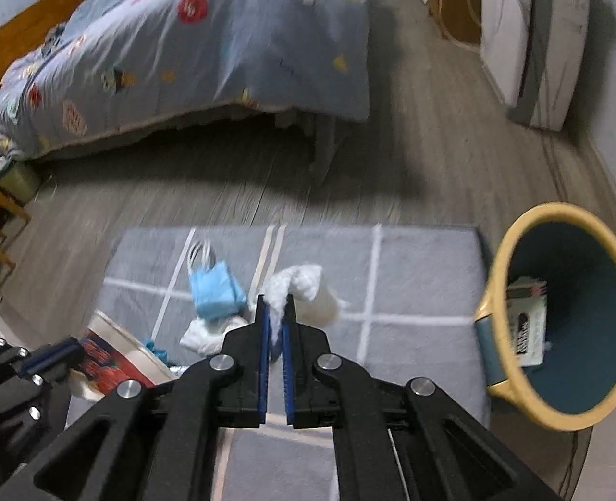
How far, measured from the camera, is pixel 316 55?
45.1cm

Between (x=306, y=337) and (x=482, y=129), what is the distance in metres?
0.881

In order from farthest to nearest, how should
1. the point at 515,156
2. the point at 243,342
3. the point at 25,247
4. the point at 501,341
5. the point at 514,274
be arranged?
the point at 25,247, the point at 515,156, the point at 514,274, the point at 501,341, the point at 243,342

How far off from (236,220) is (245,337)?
624 mm

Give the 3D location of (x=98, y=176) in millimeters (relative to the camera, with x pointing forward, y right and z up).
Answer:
(954, -848, 297)

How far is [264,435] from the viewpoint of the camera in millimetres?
252

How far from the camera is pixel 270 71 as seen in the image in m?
0.474

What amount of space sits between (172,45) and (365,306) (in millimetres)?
653

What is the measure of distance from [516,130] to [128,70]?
1.124 m

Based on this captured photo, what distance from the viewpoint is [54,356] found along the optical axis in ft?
0.471

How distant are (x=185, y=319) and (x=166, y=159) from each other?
0.759 m

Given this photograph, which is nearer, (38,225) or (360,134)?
(360,134)

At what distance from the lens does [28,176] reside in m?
1.020

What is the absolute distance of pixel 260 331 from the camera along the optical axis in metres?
0.100

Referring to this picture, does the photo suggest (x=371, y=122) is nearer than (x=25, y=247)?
Yes

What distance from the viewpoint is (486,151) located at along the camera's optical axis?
664mm

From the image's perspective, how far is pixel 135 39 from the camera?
484mm

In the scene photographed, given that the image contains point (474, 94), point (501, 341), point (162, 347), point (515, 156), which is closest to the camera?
point (501, 341)

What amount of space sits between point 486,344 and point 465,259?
102mm

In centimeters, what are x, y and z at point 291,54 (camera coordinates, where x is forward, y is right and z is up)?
(44.9, -2.0, 35.3)

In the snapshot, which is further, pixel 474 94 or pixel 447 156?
pixel 474 94

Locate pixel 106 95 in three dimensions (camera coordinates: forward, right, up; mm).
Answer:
(626, -578, 453)

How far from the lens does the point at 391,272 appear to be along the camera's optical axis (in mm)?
313
